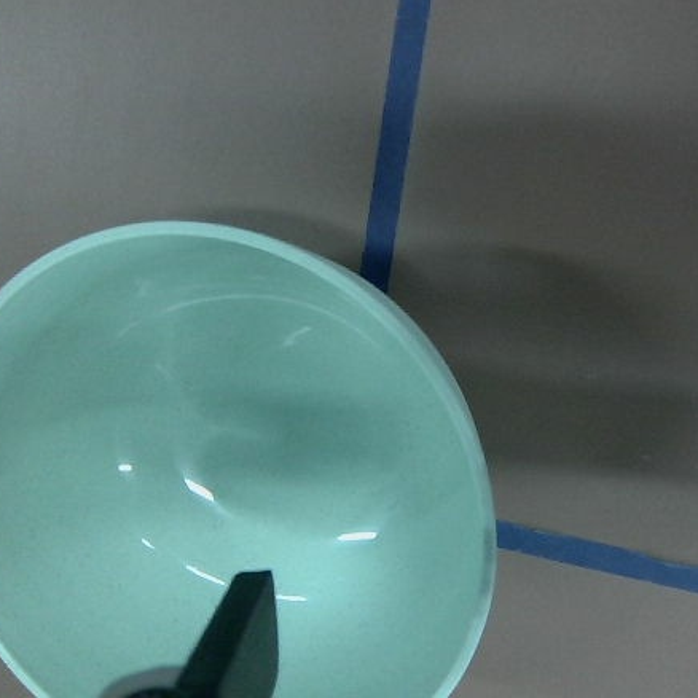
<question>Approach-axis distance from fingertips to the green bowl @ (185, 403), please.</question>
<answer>0.078 m</answer>
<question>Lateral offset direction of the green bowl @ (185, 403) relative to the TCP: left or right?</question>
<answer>left</answer>
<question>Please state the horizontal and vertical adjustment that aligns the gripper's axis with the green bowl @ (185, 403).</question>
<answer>0.094 m left; 0.021 m up</answer>
